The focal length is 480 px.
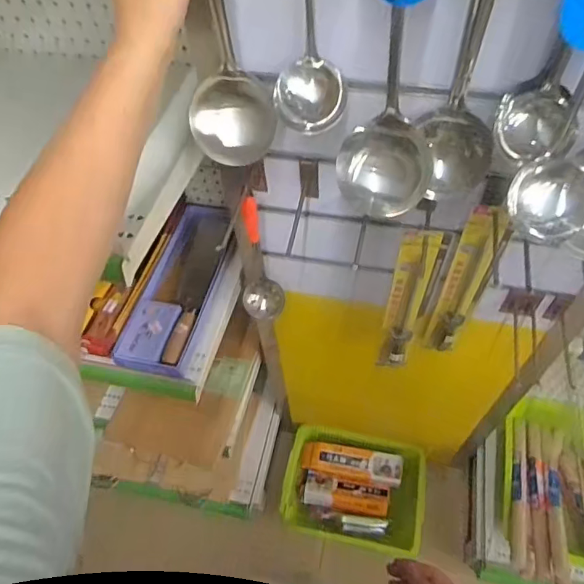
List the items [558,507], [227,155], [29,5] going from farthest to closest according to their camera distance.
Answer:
[558,507], [29,5], [227,155]

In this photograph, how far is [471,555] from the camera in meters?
1.25

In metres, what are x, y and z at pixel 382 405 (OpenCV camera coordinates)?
(0.268, 0.338, 1.427)

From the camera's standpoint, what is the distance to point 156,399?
107.0 cm

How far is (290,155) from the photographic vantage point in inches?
23.77

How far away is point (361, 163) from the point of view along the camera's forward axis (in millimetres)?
483

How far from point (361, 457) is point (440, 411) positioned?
10.13 inches

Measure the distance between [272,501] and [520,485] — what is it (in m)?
0.68

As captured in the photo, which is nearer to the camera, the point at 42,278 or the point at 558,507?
the point at 42,278

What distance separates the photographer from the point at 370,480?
4.406 ft

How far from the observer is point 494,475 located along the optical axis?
48.74 inches

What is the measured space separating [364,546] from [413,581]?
83.9cm

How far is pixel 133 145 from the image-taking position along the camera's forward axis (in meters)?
0.36

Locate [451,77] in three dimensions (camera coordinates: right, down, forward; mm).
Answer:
(157, -211, 471)

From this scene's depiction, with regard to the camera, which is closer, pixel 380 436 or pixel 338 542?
pixel 338 542

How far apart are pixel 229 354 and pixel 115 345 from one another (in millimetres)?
385

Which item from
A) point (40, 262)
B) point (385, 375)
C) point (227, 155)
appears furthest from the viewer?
point (385, 375)

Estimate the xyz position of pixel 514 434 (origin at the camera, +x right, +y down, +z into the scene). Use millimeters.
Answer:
(564, 361, 1212)

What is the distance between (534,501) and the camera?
1103 mm

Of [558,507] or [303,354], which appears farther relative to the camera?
[303,354]

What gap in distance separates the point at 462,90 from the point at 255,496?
1.16 meters

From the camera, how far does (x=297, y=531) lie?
51.67 inches
